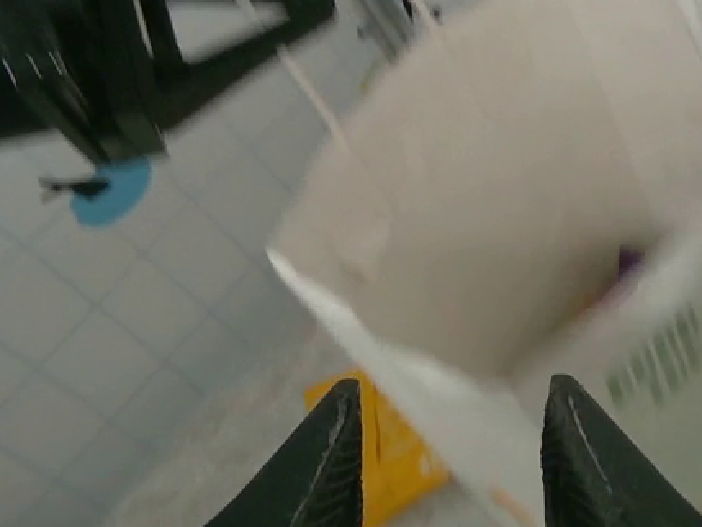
Are my fingertips within 150 millimetres of the bag @ (550, 131)? Reply YES or NO.

NO

